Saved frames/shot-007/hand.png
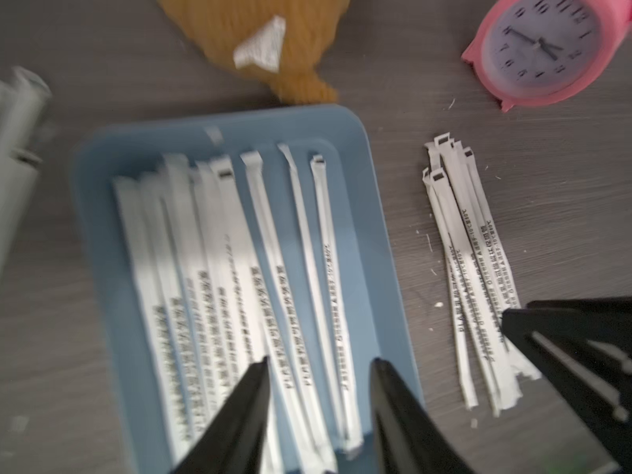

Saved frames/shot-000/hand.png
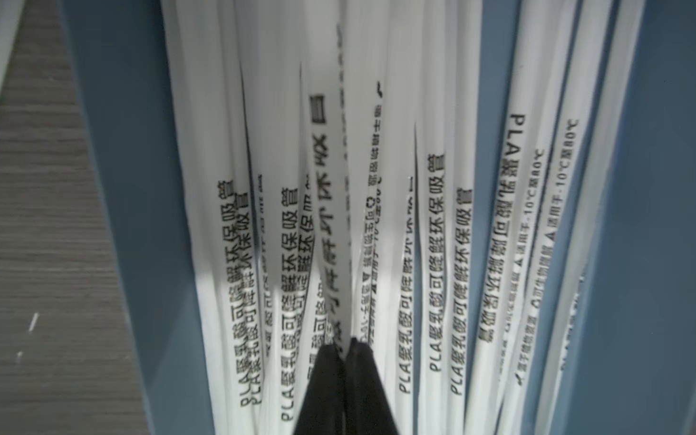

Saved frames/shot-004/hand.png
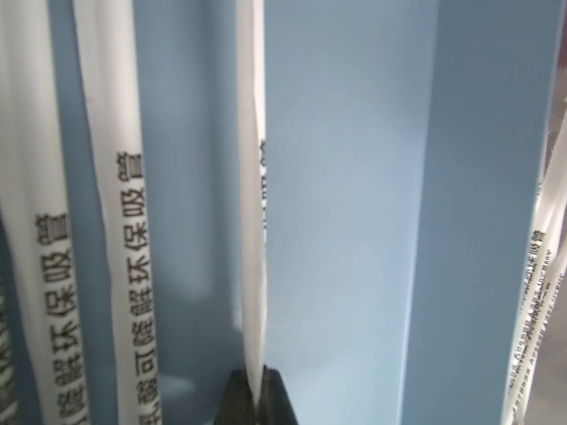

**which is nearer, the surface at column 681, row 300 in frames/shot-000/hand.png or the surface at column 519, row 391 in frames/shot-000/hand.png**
Closer: the surface at column 681, row 300 in frames/shot-000/hand.png

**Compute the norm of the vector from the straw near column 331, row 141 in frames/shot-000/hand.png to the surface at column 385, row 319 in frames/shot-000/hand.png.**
Somewhere around 80 mm.

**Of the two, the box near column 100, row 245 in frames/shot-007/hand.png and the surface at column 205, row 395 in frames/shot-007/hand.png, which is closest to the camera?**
It's the box near column 100, row 245 in frames/shot-007/hand.png.

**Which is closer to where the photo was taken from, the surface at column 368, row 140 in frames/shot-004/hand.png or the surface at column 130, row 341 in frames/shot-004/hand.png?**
Pretty sure it's the surface at column 130, row 341 in frames/shot-004/hand.png.

